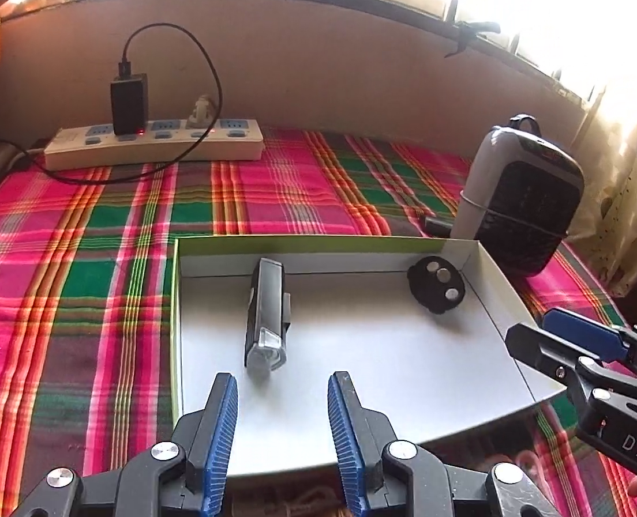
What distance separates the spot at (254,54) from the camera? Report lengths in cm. The camera is 41.4 centimeters from the spot at (254,54).
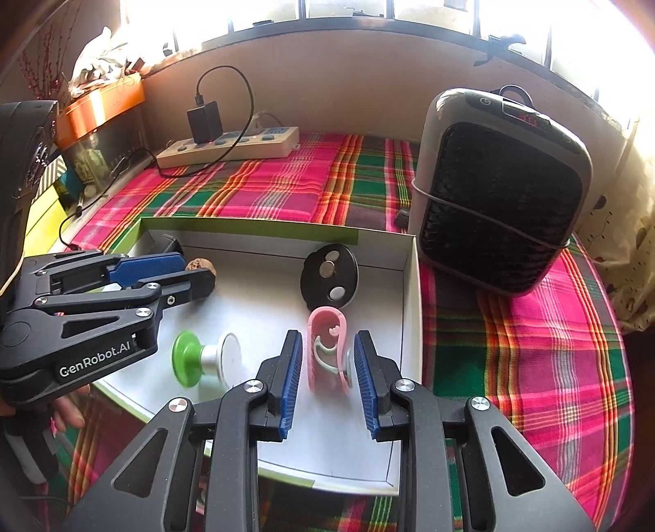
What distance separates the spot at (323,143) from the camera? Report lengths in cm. The camera is 35.6 centimeters from the spot at (323,143).
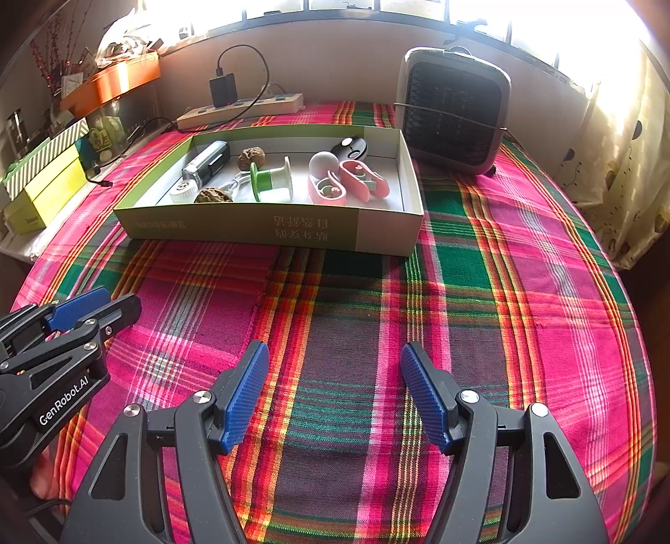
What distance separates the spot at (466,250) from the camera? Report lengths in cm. The camera is 16.7 centimeters from the spot at (466,250).
